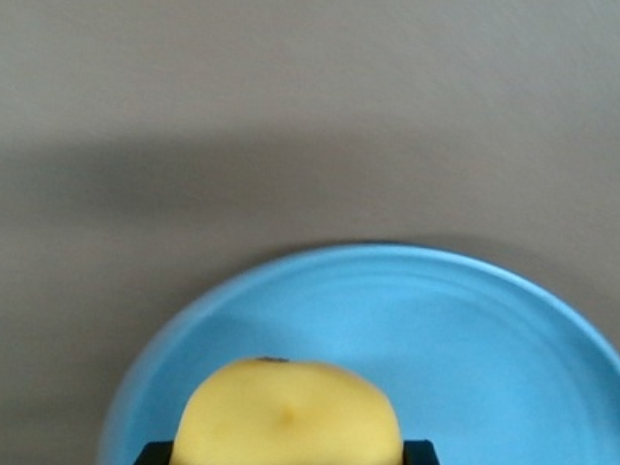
Question: Depth estimate for the light-blue plate at column 532, row 386, please.
Answer: 7.9 in.

Question: Depth reading at point column 565, row 127?
Answer: 7.7 in.

Question: I want to know how far point column 582, row 261 is from the camera.
Answer: 8.0 in.

Question: Between the light-blue plate at column 532, row 386 and point column 514, row 271, how far is it?
Answer: 1.5 in.

Question: Depth reading at point column 366, row 60?
Answer: 7.7 in.

Question: How far does the camera sit from point column 511, row 78?
Answer: 7.6 in.

